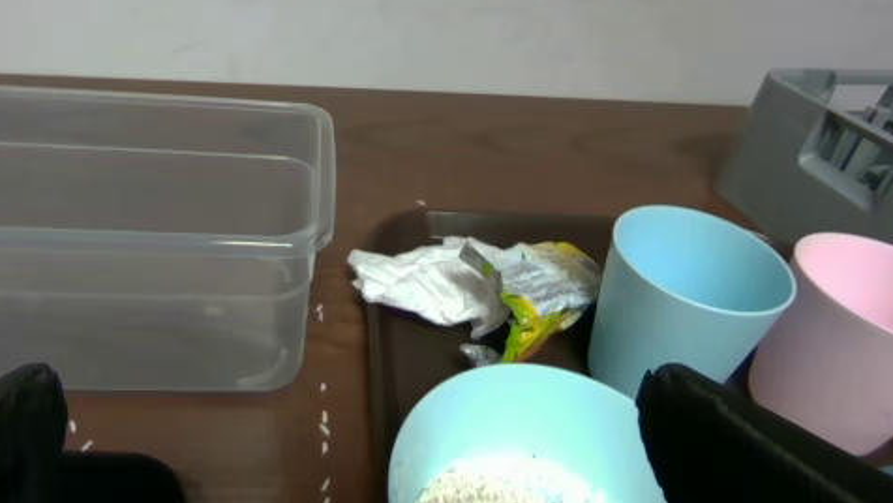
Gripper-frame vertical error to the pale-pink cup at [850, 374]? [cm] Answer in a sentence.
In the tool frame, the vertical correction needed to align with the pale-pink cup at [850, 374] is 11.2 cm down.

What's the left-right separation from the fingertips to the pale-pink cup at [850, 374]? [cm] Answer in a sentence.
The lateral offset of the pale-pink cup at [850, 374] from the gripper fingertips is 20.8 cm right.

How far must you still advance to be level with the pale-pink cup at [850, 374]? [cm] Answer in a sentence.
The approach-axis offset between the TCP and the pale-pink cup at [850, 374] is 12.1 cm.

